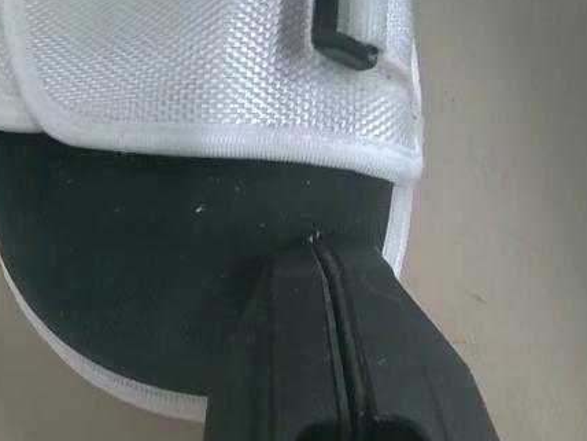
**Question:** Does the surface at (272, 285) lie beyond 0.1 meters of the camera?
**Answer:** no

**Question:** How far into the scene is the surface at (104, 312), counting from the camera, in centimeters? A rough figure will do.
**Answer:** Maybe 10 centimeters.

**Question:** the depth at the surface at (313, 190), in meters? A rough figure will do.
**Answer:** About 0.10 meters from the camera.

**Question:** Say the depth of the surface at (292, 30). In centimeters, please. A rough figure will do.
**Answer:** It's about 9 centimeters away.

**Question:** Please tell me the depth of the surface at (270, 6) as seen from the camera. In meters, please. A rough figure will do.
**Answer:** I'd estimate 0.09 meters.

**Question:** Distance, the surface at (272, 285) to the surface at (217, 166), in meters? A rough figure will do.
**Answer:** 0.03 meters

